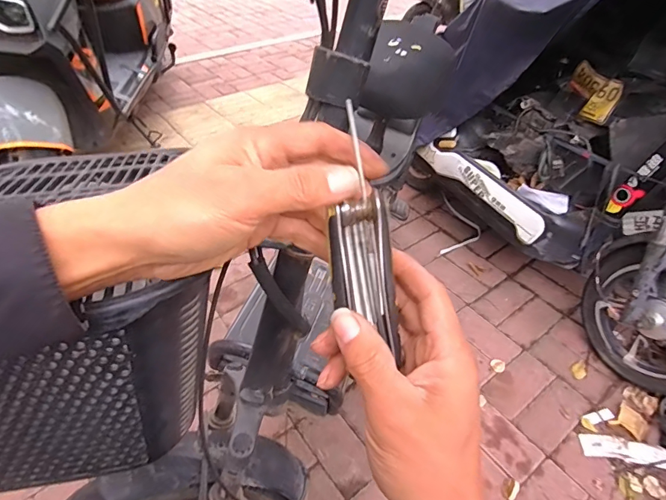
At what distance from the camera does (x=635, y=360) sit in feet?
3.23

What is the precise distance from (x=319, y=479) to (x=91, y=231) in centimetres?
82.6

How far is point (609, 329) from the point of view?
1045 mm

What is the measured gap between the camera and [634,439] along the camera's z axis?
904 mm

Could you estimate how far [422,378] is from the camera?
0.758 feet

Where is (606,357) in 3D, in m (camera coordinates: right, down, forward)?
(0.706, 0.276, 1.043)

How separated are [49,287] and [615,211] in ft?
3.72

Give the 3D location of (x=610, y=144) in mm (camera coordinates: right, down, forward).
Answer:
(711, -271, 1036)

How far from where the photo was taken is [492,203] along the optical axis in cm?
116.4

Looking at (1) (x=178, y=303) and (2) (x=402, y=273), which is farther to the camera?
(1) (x=178, y=303)

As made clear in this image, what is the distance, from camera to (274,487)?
594mm

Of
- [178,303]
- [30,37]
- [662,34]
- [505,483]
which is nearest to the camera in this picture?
[178,303]

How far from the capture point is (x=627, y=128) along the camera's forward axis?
101.0 centimetres

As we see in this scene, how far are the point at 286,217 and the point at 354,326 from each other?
0.302ft

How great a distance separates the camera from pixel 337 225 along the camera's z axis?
247 mm

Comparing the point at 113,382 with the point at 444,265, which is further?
the point at 444,265

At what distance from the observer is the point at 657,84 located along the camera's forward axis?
101.8 centimetres

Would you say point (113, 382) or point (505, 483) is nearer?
point (113, 382)

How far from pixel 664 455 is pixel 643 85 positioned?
881mm

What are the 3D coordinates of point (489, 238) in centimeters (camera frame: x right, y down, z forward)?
(54.1, -3.9, 141.6)

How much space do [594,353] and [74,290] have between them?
1204 mm

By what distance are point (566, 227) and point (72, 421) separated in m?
1.07

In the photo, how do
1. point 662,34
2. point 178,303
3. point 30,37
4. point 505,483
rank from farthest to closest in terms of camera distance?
point 30,37 → point 662,34 → point 505,483 → point 178,303
